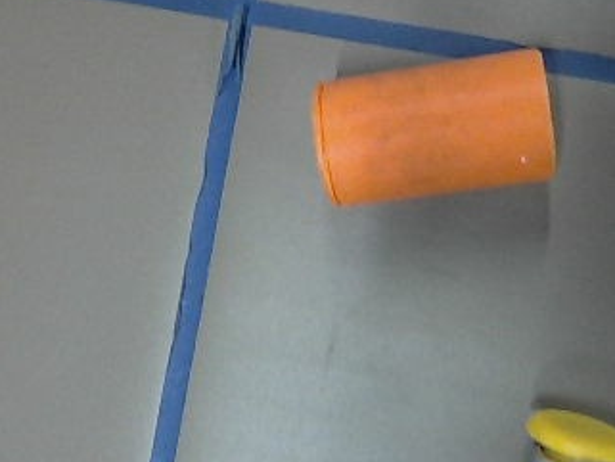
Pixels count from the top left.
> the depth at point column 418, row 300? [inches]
about 13.4 inches
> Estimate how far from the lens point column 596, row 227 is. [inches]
about 12.9 inches
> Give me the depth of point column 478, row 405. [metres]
about 0.337 metres
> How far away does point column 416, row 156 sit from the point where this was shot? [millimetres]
about 296 millimetres
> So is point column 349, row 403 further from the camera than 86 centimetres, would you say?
no
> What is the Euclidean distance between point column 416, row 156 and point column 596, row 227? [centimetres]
about 8.2 centimetres
